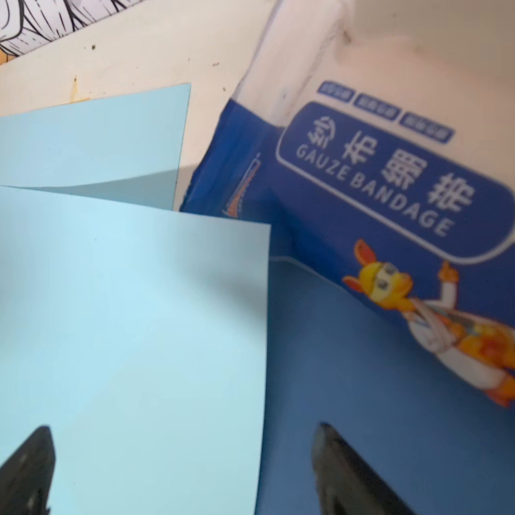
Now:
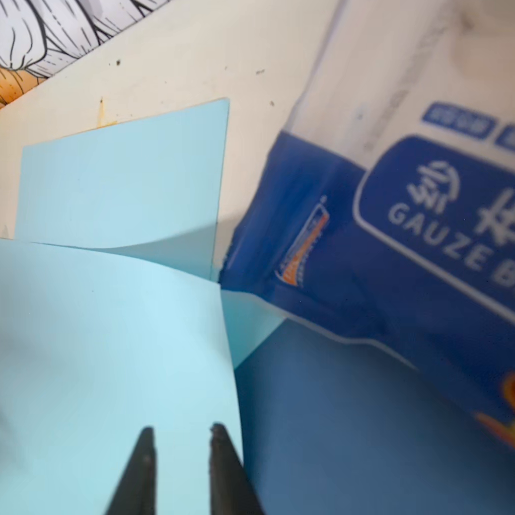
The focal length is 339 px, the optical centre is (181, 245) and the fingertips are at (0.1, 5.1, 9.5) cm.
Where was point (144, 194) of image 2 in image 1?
[114, 155]
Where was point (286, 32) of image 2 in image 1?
[236, 35]
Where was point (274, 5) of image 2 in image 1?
[228, 14]
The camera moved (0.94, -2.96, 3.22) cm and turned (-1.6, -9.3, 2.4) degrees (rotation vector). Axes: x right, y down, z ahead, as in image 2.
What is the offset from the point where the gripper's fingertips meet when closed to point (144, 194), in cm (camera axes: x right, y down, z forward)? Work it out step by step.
Match in image 1: (114, 155)
Lens distortion: small, but non-square pixels can throw off triangulation
Depth ≈ 18.1 cm
Right of the camera = (x - centre x) * depth / focal length = (144 - 181) * 18.1 / 339 = -2.0 cm
Down from the camera = (y - centre y) * depth / focal length = (194 - 245) * 18.1 / 339 = -2.7 cm
From the fingertips = (right, down, depth) - fingertips = (-2.0, -2.7, 18.1) - (0.1, 5.1, 9.5) = (-2.1, -7.8, 8.6) cm
Between the fingers? no
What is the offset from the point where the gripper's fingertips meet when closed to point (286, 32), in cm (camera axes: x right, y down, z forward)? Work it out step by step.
Match in image 1: (236, 35)
Lens distortion: small, but non-square pixels can throw off triangulation
Depth ≈ 13.1 cm
Right of the camera ≈ 4.1 cm
Down from the camera ≈ -7.7 cm
From the fingertips = (right, down, depth) - fingertips = (4.1, -7.7, 13.1) - (0.1, 5.1, 9.5) = (4.0, -12.8, 3.6) cm
Between the fingers? no
